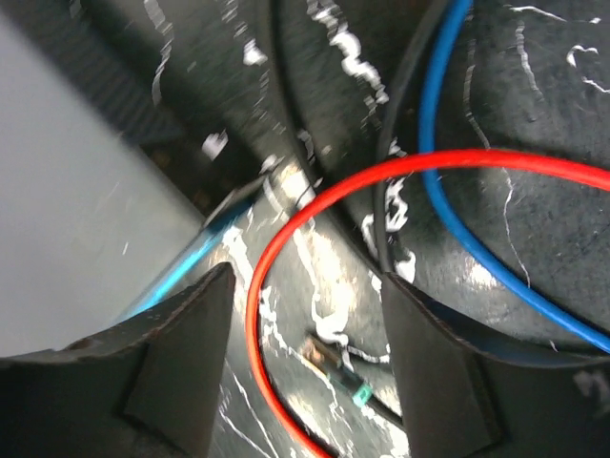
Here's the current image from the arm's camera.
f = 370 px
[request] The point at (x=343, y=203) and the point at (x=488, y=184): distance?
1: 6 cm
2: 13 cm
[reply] 1: 6 cm
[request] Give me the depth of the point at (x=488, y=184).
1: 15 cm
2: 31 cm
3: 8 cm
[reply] 1: 15 cm
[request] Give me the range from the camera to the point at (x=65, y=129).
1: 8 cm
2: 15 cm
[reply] 2: 15 cm
